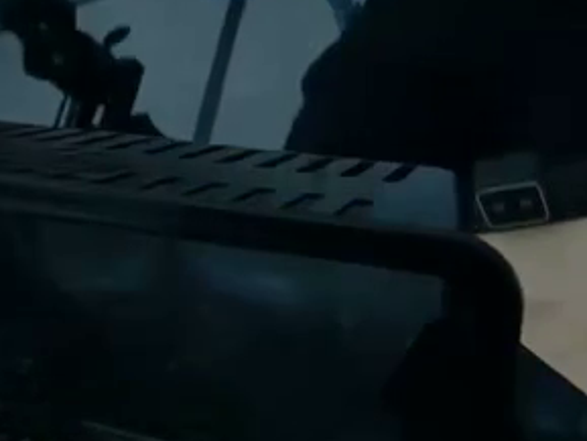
pixel (537, 431) distance from lens (millimetres) ... 65
camera depth of pixel (114, 338) (millimetres) ... 193
d(pixel (265, 401), pixel (94, 348)) (millimetres) ... 54
farther from viewpoint pixel (53, 374) vs pixel (285, 43) ... pixel (285, 43)
pixel (265, 401) depth value (millimetres) ... 177
nearest to cam (pixel (204, 61)|pixel (94, 348)) ... pixel (94, 348)
Distance (pixel (204, 61), pixel (53, 374)) (millimetres) ... 1753
